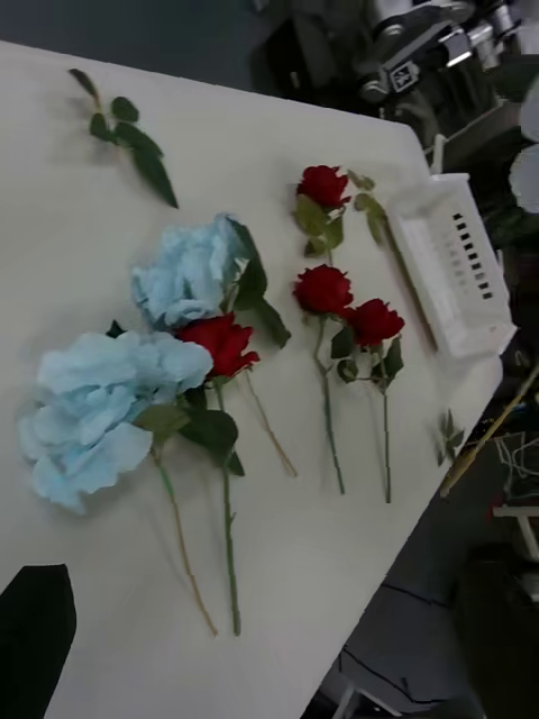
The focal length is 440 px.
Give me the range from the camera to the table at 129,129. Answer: About 46.9cm
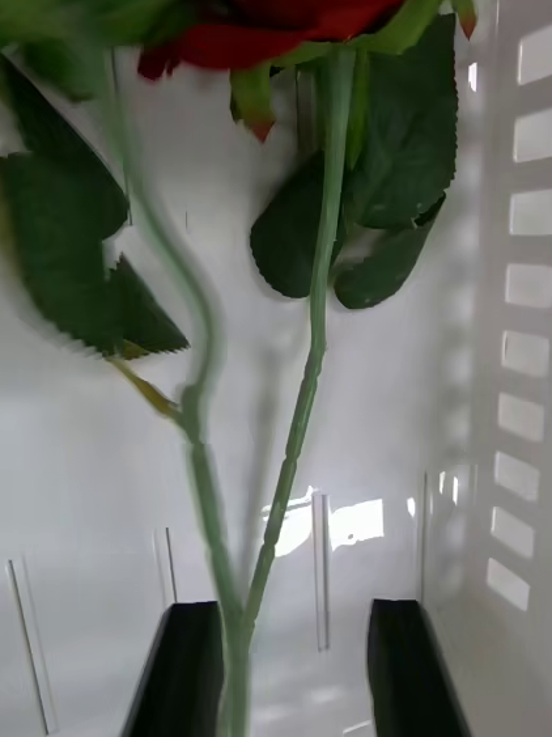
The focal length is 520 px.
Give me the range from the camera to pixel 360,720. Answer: About 22.0cm
